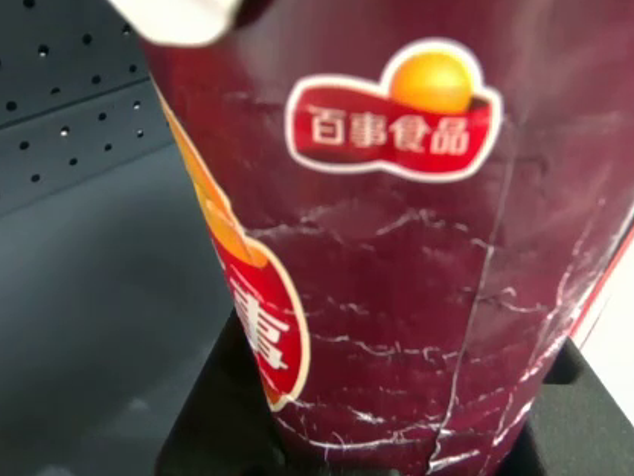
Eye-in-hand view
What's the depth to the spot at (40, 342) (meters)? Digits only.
0.263
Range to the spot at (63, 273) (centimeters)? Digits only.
29.7
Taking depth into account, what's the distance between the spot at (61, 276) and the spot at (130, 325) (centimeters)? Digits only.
5.3
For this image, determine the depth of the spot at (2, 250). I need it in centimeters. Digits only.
30.1
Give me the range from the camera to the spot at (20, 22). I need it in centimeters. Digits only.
27.3
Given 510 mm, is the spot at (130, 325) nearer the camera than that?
yes
